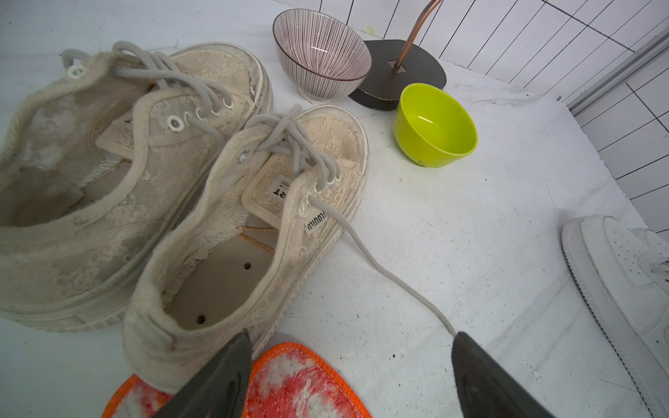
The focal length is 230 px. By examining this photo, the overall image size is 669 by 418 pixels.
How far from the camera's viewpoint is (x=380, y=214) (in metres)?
0.257

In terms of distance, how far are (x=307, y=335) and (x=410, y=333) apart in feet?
0.308

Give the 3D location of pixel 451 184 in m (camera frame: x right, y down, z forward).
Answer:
(0.147, -0.032, 0.321)

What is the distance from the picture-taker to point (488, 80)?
518 mm

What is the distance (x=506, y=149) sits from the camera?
414 mm

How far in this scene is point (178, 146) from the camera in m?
0.136

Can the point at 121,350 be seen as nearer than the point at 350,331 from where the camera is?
Yes

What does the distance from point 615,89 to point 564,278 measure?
58.9 cm

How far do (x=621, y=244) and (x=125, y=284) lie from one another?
51.1 centimetres

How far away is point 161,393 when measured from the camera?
13.5cm

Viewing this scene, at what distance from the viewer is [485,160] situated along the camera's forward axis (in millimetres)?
377

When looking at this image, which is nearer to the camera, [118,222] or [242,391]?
[242,391]

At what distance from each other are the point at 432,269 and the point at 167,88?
0.853 ft

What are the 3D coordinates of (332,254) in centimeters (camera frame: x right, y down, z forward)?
(-1.0, 3.9, 21.8)

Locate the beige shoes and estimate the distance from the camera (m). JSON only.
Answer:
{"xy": [235, 235], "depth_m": 0.170}

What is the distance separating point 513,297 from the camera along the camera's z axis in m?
0.272

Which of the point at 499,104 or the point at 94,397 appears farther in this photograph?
the point at 499,104

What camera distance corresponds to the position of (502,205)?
1.116 ft
